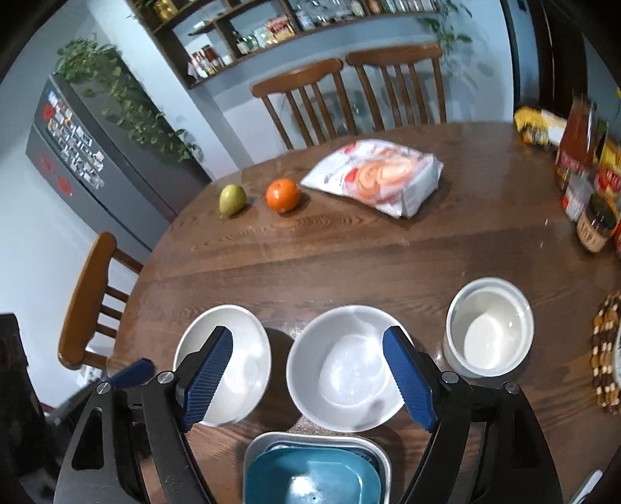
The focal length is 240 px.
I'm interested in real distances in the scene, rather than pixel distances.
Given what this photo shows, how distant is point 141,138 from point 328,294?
1248 millimetres

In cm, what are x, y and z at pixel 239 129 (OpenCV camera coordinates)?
(-41.8, -81.9, 123.5)

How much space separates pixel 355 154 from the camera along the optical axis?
398 mm

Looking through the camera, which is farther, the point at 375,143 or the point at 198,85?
the point at 198,85

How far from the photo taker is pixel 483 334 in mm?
185

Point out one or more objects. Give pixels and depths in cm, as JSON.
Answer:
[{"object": "smaller bowl", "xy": [346, 368], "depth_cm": 22.6}, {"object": "white cup", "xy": [489, 333], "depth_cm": 18.2}, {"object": "snack bag", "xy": [377, 176], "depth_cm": 29.6}, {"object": "round wooden bench", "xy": [388, 252], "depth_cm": 28.9}, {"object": "pear", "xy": [232, 200], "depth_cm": 43.4}]

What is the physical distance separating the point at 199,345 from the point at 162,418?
25.4 cm

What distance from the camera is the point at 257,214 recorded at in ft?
1.440

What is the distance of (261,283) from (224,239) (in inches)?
6.05

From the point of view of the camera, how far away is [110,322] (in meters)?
0.969

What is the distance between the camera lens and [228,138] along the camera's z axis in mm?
1210

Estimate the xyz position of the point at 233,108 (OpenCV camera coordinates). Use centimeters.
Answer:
(-43.3, -90.0, 111.1)

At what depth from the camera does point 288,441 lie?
0.185m

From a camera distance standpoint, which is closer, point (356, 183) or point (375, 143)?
point (356, 183)

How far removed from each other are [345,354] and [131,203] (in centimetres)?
132.2

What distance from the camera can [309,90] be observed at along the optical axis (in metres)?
0.919

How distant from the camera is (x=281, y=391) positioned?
9.41 inches

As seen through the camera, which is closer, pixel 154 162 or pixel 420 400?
pixel 420 400
